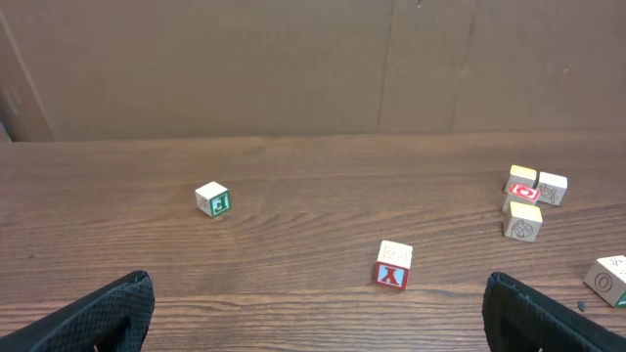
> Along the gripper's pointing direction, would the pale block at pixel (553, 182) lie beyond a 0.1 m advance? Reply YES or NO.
YES
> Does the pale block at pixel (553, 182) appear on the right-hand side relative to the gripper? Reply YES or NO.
YES
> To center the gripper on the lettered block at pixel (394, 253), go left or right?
My answer: right.
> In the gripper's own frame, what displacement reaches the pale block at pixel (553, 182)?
Move 0.311 m right, 0.115 m down and 0.295 m forward.
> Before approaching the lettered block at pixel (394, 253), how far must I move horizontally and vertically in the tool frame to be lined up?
Shift 0.077 m right and 0.125 m down.
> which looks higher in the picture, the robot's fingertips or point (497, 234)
In the picture, point (497, 234) appears higher than the robot's fingertips.
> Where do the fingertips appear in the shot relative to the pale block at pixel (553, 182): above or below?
In the shot, the fingertips are below the pale block at pixel (553, 182).
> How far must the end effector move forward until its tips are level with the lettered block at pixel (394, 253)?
I'd say 0.167 m.
